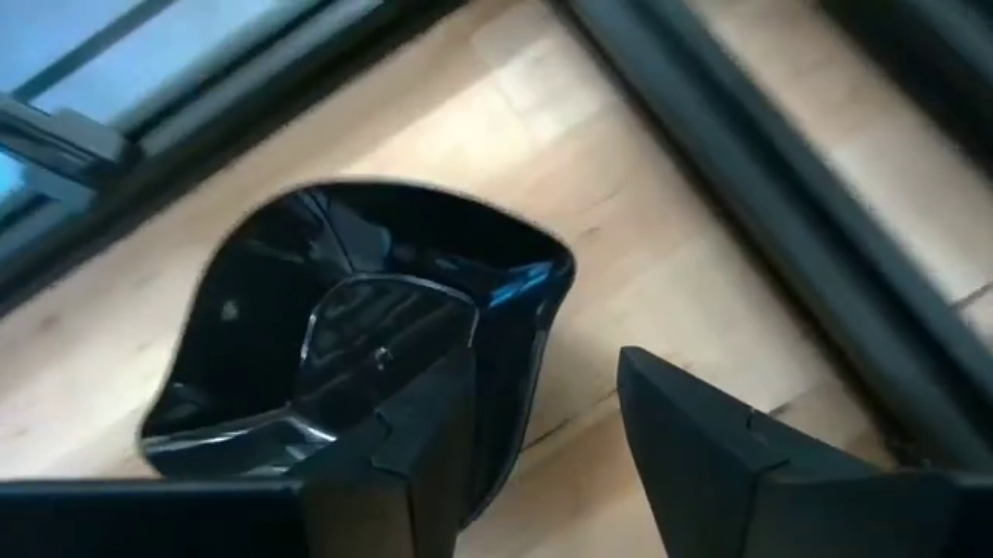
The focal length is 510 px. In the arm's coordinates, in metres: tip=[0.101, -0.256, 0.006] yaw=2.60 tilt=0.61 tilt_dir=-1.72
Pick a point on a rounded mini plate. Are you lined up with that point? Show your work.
Rounded mini plate: pixel (334, 332)
Going straight down, the gripper lands at: (573, 370)
Gap right in the image ~ -0.057 m
Gap up in the image ~ 0.010 m
Image right, in the arm's axes = (cos(yaw), sin(yaw)) = (cos(2.60), sin(2.60)) = (-0.857, 0.516)
Image up, in the arm's axes = (-sin(yaw), cos(yaw)) = (-0.516, -0.857)
Move = gap right * image right + gap up * image up = -0.057 * (-0.857, 0.516) + 0.010 * (-0.516, -0.857) = (0.044, -0.038) m
Target = tip + move = (0.101, -0.256) + (0.044, -0.038) = (0.145, -0.294) m
Distance to move = sqrt(0.044**2 + (-0.038)**2) = 0.058 m
Lined up (within 0.02 m)? 0.058 >= 0.02, so no
